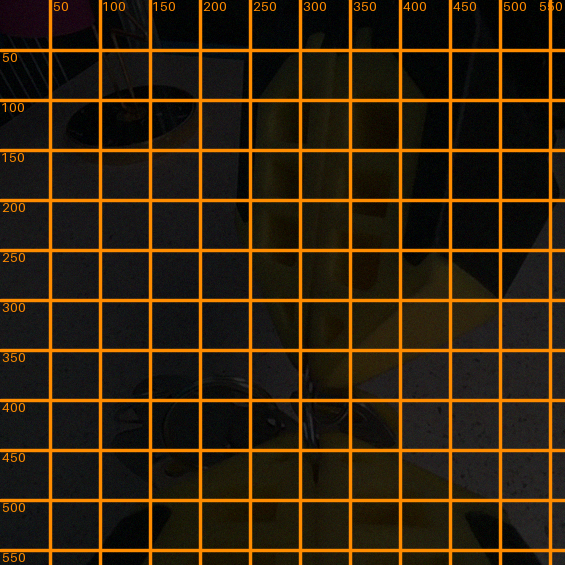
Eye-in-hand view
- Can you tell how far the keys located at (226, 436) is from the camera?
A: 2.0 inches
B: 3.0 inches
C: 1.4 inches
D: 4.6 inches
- D
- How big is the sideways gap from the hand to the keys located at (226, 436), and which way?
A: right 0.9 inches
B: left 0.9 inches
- B
